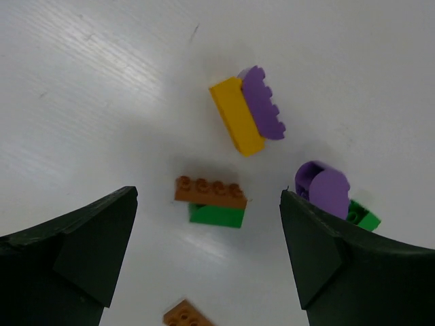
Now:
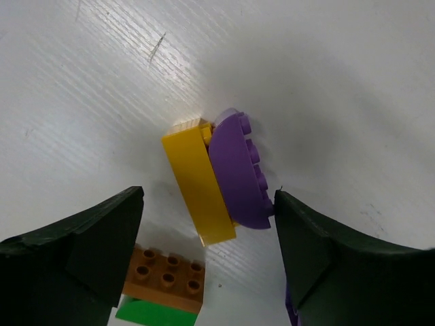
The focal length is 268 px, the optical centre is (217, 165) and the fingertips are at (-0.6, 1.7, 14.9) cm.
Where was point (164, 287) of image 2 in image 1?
[219, 194]
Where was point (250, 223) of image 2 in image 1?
[272, 136]
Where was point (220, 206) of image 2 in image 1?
[253, 128]
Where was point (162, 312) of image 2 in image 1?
[220, 211]
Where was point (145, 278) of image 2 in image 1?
[206, 189]
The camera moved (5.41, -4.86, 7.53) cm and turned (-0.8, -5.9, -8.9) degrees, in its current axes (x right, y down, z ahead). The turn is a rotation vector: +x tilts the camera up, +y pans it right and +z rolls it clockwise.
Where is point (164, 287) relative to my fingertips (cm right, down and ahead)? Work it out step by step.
Match in image 1: (219, 194)
Lens distortion: small
Without the rotation = (219, 194) rotated by (0.8, 5.9, 8.9) degrees = (242, 192)
Parallax in y = 192 − 287 = -95 px
Pixels from centre = 192 − 165 = 27 px
Depth = (focal length × move down − pixels from centre × move ahead) ÷ parallax = (268 × (-4.86) − 27 × 7.53) ÷ (-95) = (-1302.48 − 203.31) ÷ (-95) = -1505.79 ÷ (-95) = 15.9 cm
Right of the camera = (x − centre x) × depth ÷ focal length = (164 − 217) × 15.9 ÷ 268 = -3.1 cm
Down from the camera = (y − centre y) × depth ÷ focal length = (287 − 165) × 15.9 ÷ 268 = 7.2 cm
From the fingertips = (right, down, depth) − fingertips = (-3.1, 7.2, 15.9) − (-0.6, 1.7, 14.9) = (-2.5, 5.5, 1.0) cm
Would the fingertips close on that exact spot? no
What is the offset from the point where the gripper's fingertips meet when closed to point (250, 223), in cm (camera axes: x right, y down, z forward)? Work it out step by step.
Match in image 1: (272, 136)
Lens distortion: small
Without the rotation = (272, 136) rotated by (0.8, 5.9, 8.9) degrees = (306, 143)
Parallax in y = 143 − 223 = -80 px
Pixels from centre = 143 − 165 = -22 px
Depth = (focal length × move down − pixels from centre × move ahead) ÷ parallax = (268 × (-4.86) − (-22) × 7.53) ÷ (-80) = (-1302.48 − (-165.66)) ÷ (-80) = -1136.82 ÷ (-80) = 14.2 cm
Right of the camera = (x − centre x) × depth ÷ focal length = (250 − 217) × 14.2 ÷ 268 = 1.7 cm
Down from the camera = (y − centre y) × depth ÷ focal length = (223 − 165) × 14.2 ÷ 268 = 3.1 cm
From the fingertips = (right, down, depth) − fingertips = (1.7, 3.1, 14.2) − (-0.6, 1.7, 14.9) = (2.3, 1.4, -0.7) cm
Would the fingertips close on that exact spot? maybe
